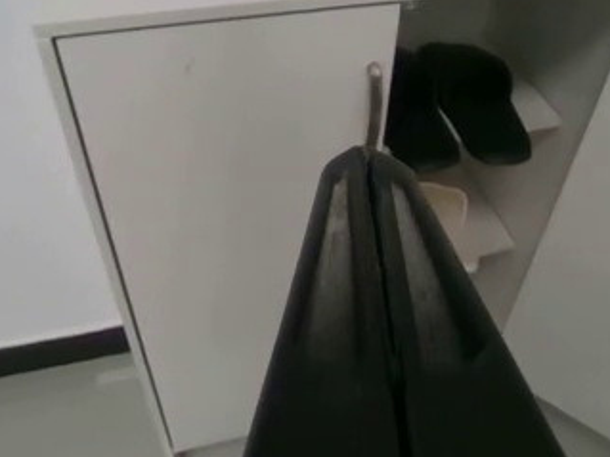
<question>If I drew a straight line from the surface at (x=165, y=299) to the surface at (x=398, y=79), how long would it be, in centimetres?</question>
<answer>36.6</answer>
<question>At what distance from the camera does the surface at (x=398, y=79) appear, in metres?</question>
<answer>0.736</answer>
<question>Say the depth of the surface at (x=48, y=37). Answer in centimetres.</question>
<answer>41.2</answer>
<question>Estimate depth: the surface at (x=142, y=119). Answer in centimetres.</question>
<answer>48.2</answer>
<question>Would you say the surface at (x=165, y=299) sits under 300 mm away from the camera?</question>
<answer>No.</answer>
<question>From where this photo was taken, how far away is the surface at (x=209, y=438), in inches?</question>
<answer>35.1</answer>
